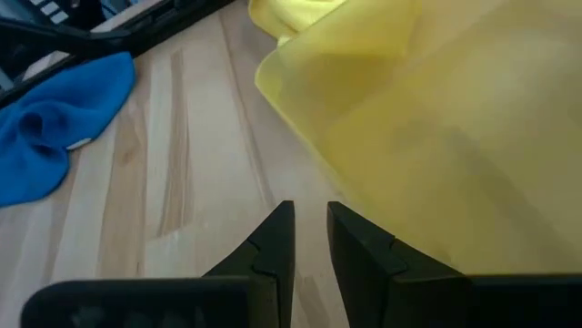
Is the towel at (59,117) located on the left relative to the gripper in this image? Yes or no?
Yes
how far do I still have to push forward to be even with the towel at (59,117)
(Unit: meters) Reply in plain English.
That'd be 0.230m.
